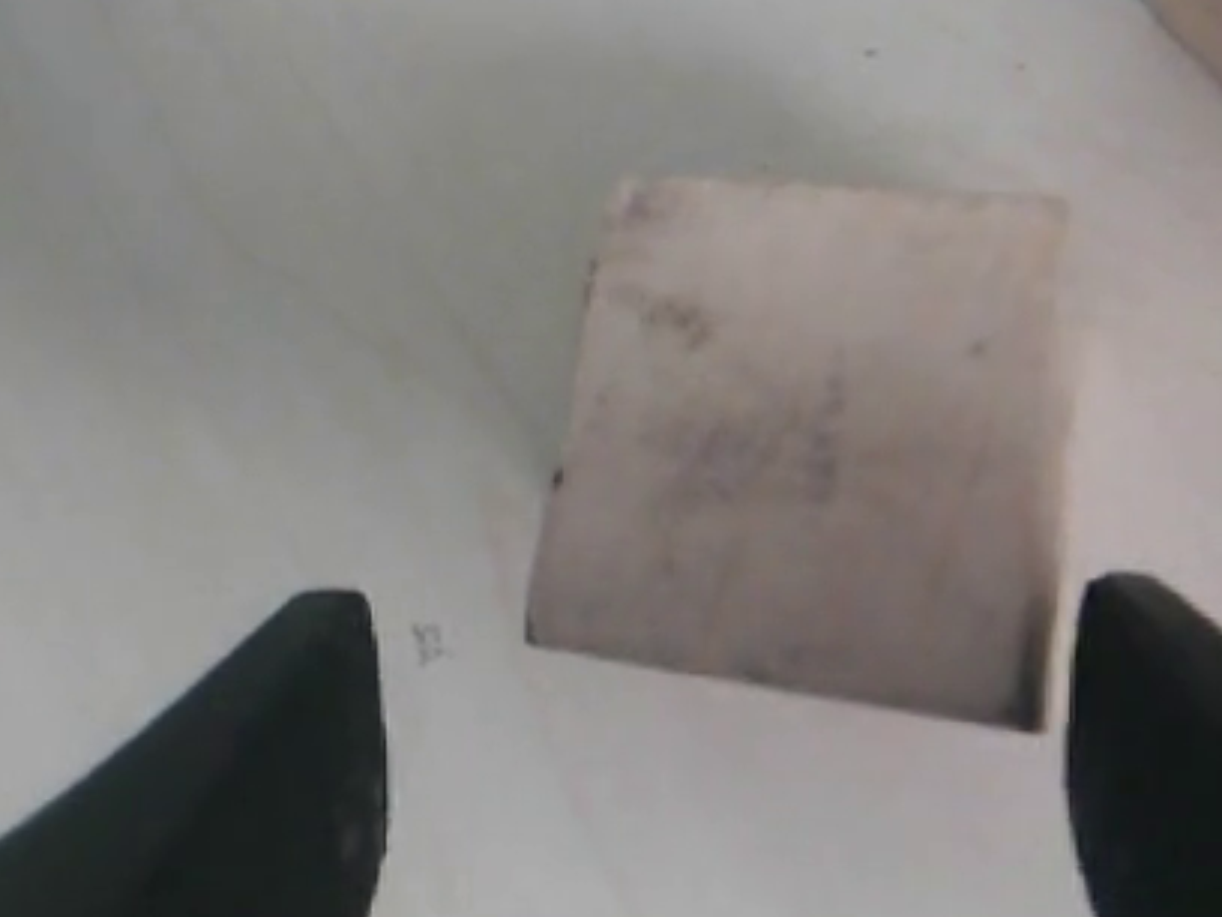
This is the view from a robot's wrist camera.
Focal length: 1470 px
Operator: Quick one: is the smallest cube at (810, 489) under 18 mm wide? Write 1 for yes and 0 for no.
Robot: 0
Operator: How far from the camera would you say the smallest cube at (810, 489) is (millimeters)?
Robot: 112
